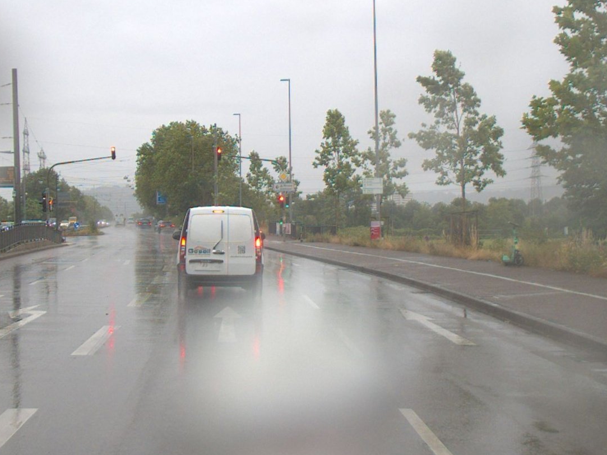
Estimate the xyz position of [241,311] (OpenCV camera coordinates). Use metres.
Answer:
(-1.21, 1.56, 17.70)

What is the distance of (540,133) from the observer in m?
24.6

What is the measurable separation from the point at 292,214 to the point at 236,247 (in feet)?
182

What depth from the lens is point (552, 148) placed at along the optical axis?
24565 mm

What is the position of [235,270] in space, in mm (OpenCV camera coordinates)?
(-1326, 794, 17607)

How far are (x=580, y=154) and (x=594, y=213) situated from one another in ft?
177

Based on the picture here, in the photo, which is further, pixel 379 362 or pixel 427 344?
pixel 427 344

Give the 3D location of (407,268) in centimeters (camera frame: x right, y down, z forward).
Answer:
(296, 113, 2618)

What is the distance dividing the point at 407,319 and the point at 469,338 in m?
2.39

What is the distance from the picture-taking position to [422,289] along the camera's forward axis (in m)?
20.5

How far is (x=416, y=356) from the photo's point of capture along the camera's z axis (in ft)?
33.8

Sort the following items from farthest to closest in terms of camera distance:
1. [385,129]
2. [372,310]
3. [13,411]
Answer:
[385,129] > [372,310] > [13,411]

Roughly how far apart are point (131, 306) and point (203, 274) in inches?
59.0

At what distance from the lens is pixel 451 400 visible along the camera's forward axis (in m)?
7.89

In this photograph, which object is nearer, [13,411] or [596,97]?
[13,411]

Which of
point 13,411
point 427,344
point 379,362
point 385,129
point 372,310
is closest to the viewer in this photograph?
point 13,411

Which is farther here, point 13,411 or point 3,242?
point 3,242

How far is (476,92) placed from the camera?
37075 millimetres

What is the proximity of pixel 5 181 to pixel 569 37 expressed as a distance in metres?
29.0

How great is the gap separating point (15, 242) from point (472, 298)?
2832 cm

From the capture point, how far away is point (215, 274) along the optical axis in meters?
17.6

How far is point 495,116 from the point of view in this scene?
120ft

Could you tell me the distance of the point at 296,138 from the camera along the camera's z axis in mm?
66430
